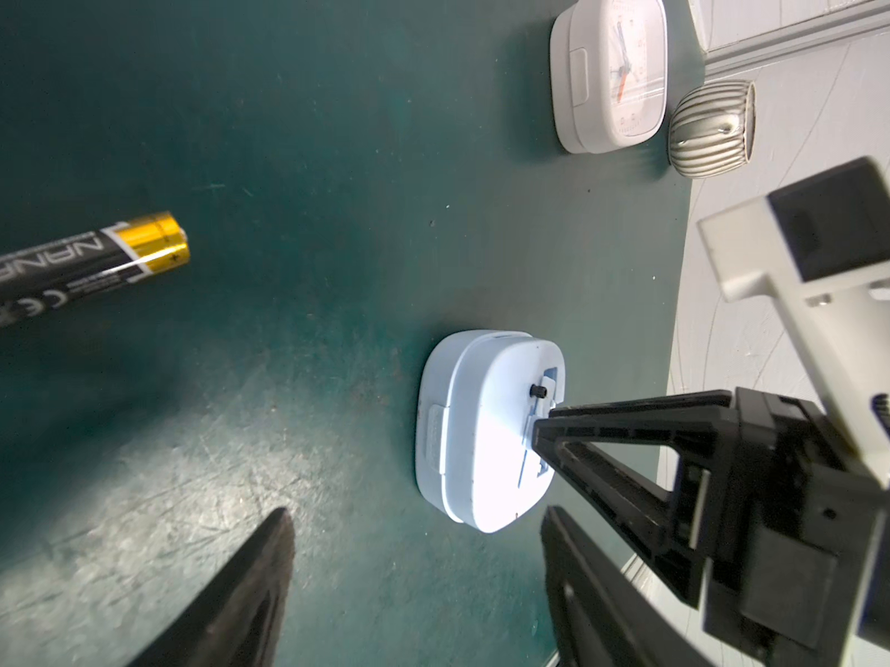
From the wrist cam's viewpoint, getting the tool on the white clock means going up.
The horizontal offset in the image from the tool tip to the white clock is 0.118m right.
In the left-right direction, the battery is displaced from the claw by 0.081m left.
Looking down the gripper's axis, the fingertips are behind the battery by 0.017m.
